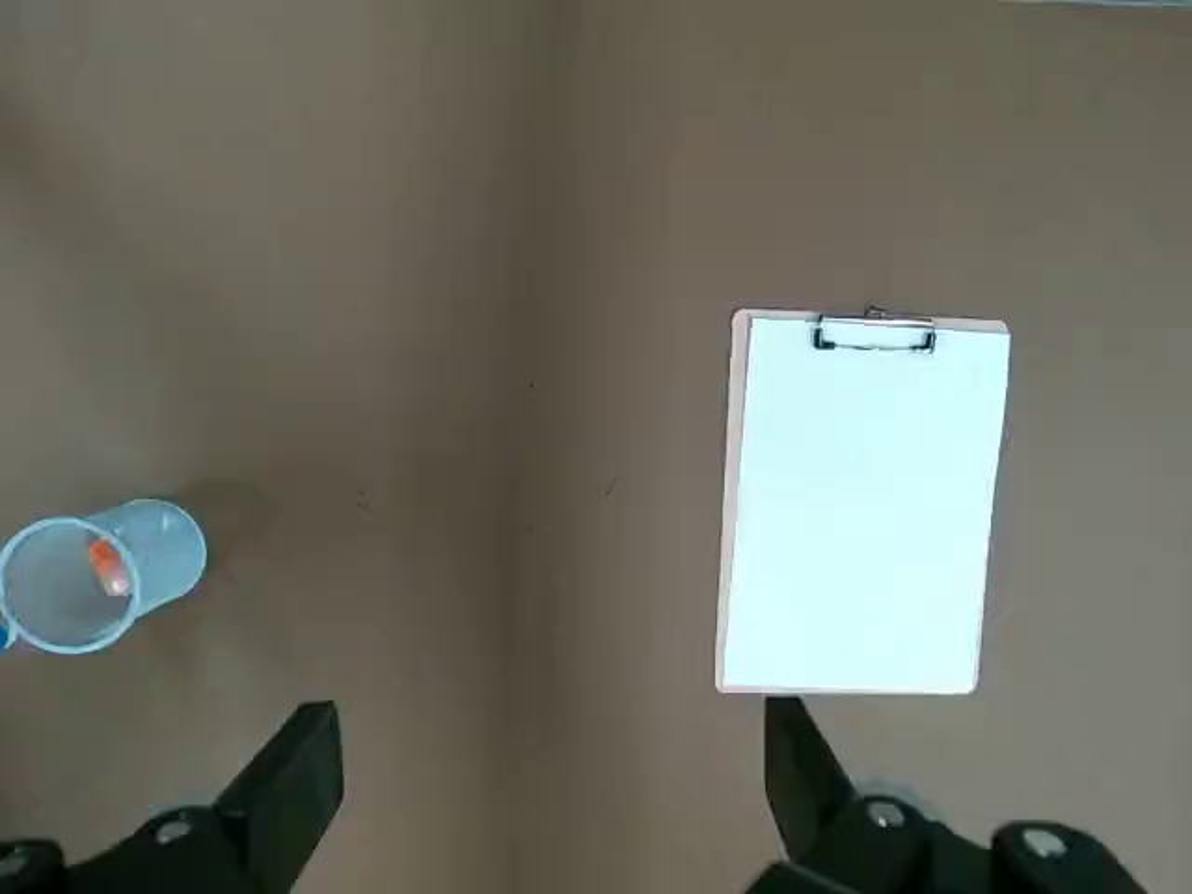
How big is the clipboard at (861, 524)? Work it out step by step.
True size ≈ 31.6 cm
Endpoints: (853, 692), (872, 307)
Apparent size = √((872 - 853)² + (692 - 307)²) = 385 px
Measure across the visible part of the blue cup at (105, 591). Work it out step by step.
True size ≈ 8.1 cm
Endpoints: (90, 517), (115, 637)
Apparent size = √((115 - 90)² + (637 - 517)²) = 123 px
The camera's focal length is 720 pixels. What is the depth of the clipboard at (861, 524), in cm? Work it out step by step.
Distance = focal length · true size / apparent size = 720 · 31.6 / 385 = 59.1 cm
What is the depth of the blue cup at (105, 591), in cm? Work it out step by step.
Distance = focal length · true size / apparent size = 720 · 8.1 / 123 = 47.4 cm
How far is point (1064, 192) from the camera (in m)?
0.570
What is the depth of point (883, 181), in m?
0.562
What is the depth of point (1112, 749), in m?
0.615
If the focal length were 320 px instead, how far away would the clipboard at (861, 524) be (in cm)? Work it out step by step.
Distance = focal length · true size / apparent size = 320 · 31.6 / 385 = 26.3 cm
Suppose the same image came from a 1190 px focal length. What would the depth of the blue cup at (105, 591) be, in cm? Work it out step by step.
Distance = focal length · true size / apparent size = 1190 · 8.1 / 123 = 78.4 cm
